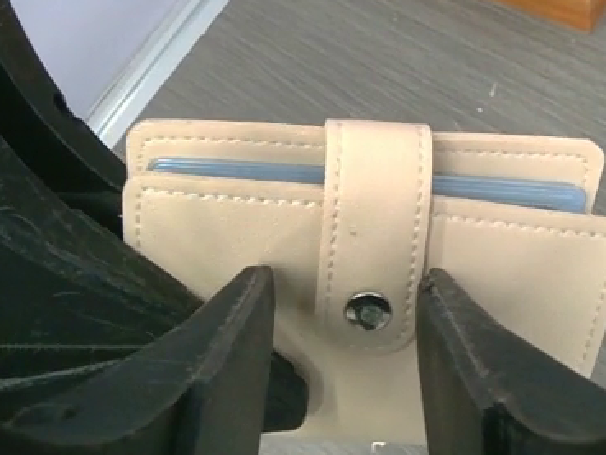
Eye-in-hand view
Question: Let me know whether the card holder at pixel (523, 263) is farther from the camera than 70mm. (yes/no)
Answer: yes

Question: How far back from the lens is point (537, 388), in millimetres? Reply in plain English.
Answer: Depth: 82mm.

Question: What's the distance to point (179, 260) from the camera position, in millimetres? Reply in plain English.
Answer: Point (179, 260) sits about 145mm away.

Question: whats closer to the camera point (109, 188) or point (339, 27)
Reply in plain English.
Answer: Point (109, 188) is in front.

